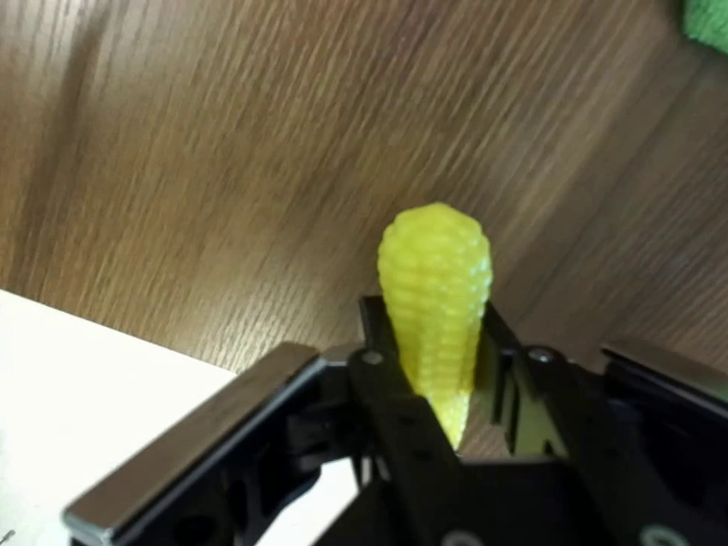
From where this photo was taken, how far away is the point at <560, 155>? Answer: Approximately 17.5 centimetres
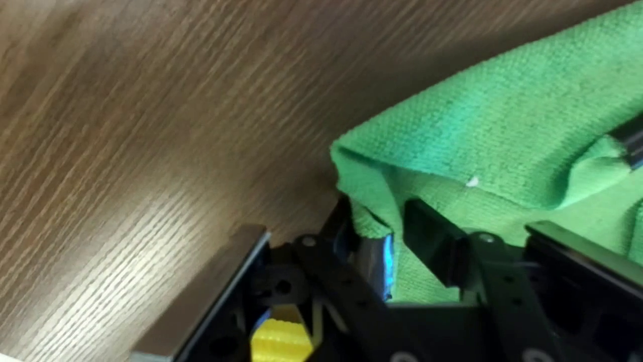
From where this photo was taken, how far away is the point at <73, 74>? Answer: Approximately 13.1 centimetres
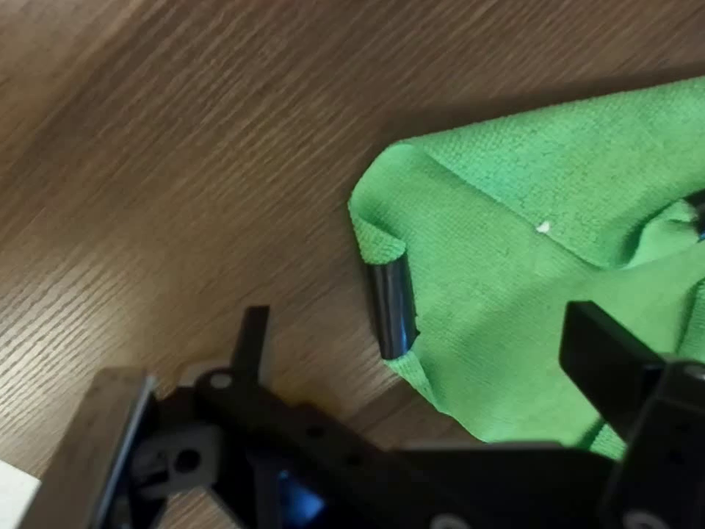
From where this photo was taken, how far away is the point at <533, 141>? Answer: Approximately 20.0 centimetres
